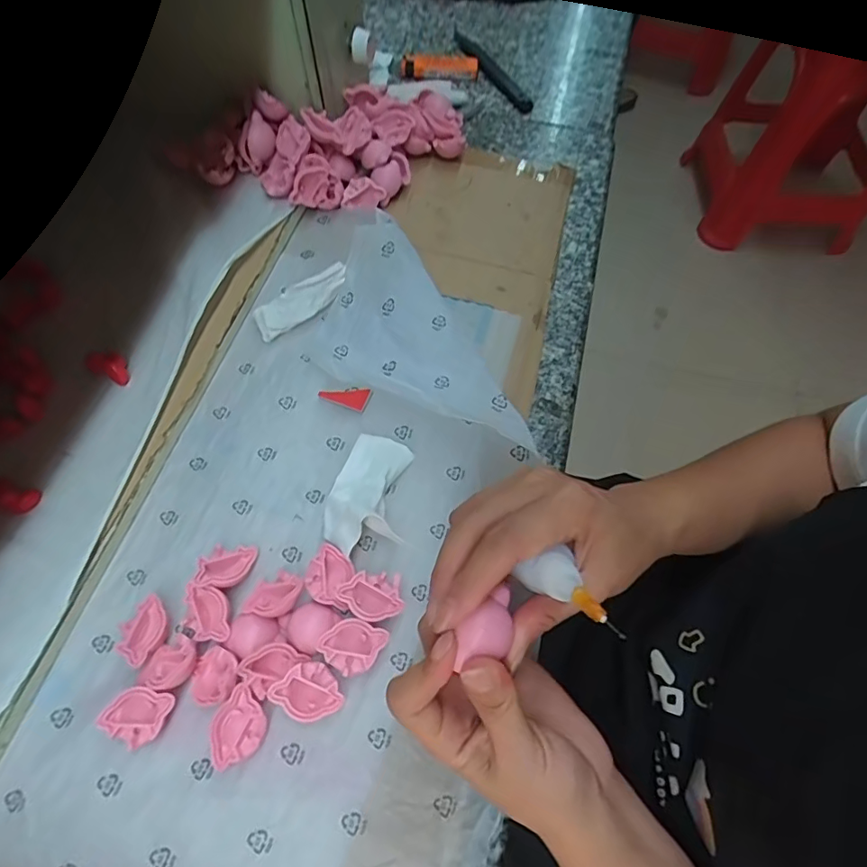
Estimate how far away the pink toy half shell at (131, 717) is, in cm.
27.8
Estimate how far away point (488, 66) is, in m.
0.550
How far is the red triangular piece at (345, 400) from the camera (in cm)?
35.7
